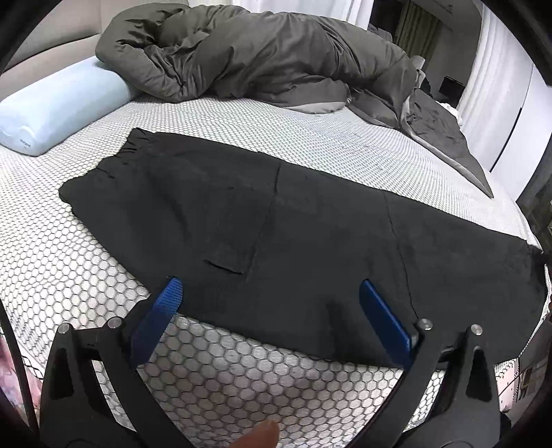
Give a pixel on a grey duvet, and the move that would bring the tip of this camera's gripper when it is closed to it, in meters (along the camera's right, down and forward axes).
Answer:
(259,52), offset (-0.030, -0.436, 0.257)

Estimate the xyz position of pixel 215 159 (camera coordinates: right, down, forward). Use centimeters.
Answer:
(-6.5, -7.1, 23.4)

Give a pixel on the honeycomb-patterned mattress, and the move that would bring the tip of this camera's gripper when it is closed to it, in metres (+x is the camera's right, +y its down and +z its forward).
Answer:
[242, 379], offset (-0.017, 0.058, -0.033)

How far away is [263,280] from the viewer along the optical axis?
0.15m

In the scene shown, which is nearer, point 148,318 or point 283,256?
point 148,318

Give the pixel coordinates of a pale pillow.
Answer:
(62, 107)

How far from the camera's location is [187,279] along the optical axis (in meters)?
0.14

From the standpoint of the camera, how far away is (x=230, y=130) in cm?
34.5

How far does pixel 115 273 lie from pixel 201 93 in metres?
0.48

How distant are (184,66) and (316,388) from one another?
0.61m

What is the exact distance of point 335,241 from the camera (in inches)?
7.33

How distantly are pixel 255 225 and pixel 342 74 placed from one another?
64.0cm

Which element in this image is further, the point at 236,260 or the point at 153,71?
the point at 153,71

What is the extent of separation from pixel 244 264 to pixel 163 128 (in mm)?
320

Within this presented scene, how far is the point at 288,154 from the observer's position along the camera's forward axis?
12.50 inches

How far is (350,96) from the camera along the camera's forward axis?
1.984 feet

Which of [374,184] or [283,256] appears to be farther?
[374,184]

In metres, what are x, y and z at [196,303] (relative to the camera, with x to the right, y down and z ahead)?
(-0.050, 0.054, 0.126)

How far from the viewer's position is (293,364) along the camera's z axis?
11.0cm

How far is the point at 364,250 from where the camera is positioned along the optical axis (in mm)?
185
